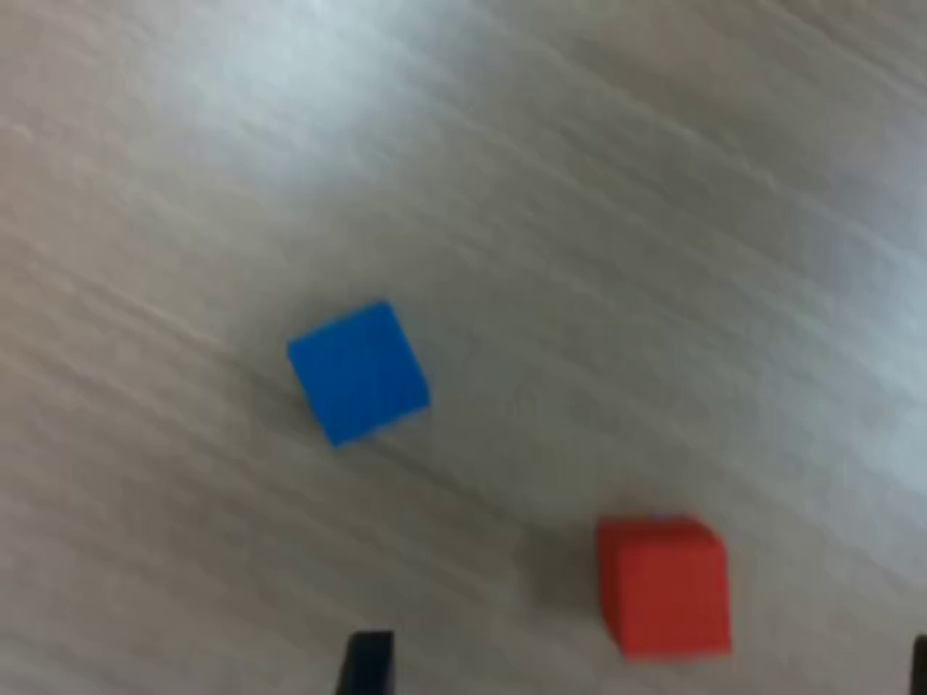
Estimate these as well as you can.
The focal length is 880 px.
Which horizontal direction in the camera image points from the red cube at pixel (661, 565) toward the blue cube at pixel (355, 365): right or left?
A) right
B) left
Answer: B
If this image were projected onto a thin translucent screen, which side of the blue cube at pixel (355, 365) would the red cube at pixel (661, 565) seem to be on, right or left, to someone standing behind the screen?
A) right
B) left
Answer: B
